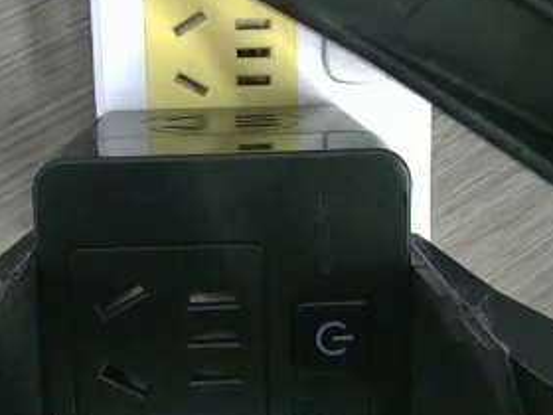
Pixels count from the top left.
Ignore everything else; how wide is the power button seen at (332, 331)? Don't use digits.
twelve millimetres
